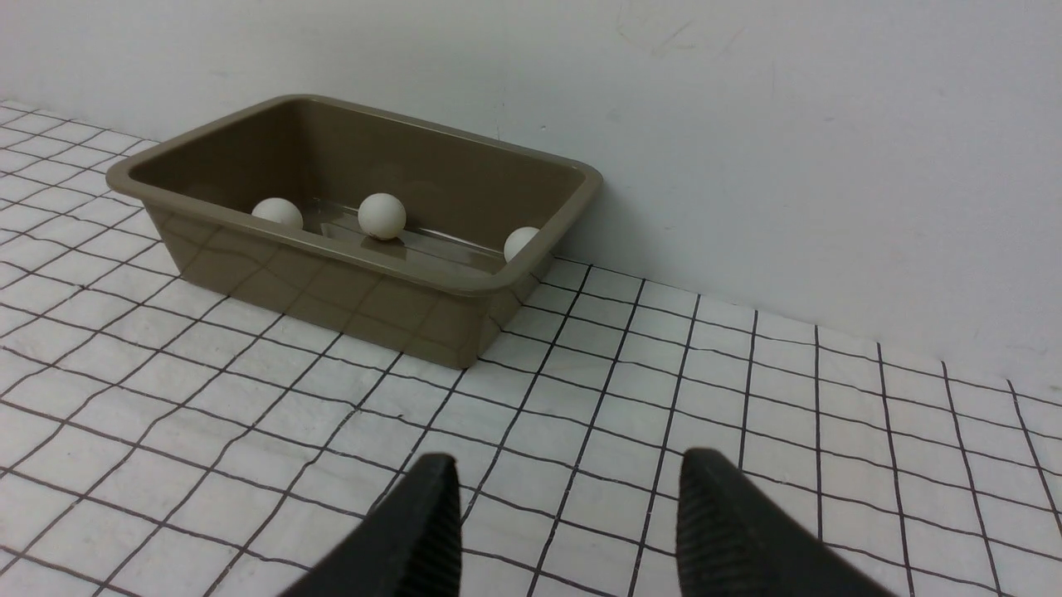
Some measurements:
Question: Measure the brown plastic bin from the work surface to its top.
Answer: 9.1 centimeters

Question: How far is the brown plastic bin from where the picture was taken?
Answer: 62.0 centimeters

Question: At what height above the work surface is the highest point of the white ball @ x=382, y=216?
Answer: 3.6 centimeters

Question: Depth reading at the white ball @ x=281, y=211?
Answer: 60.5 centimeters

